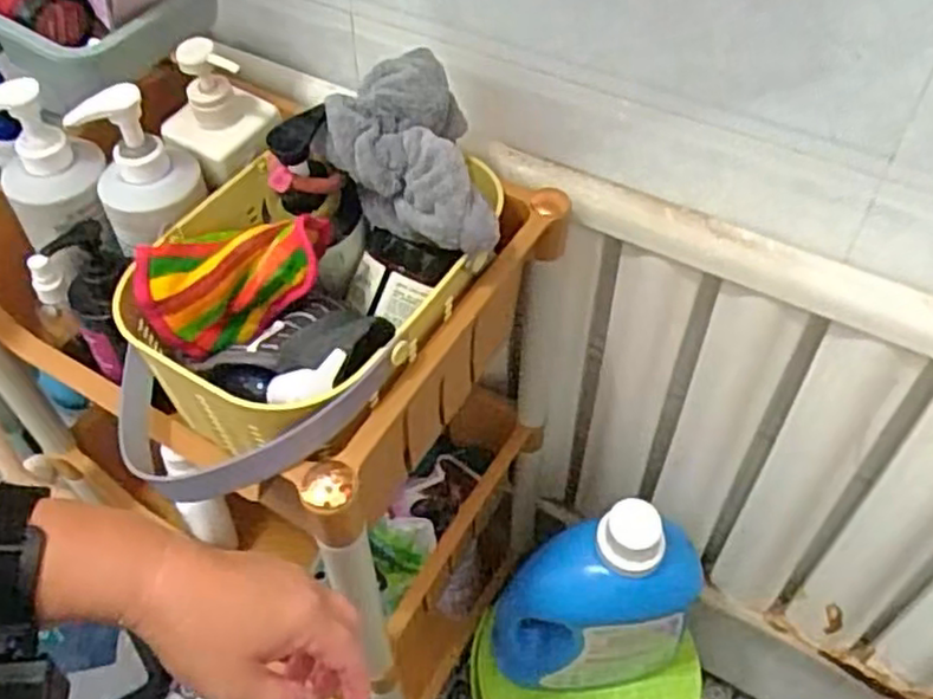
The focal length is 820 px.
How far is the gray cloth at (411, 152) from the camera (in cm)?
58.3
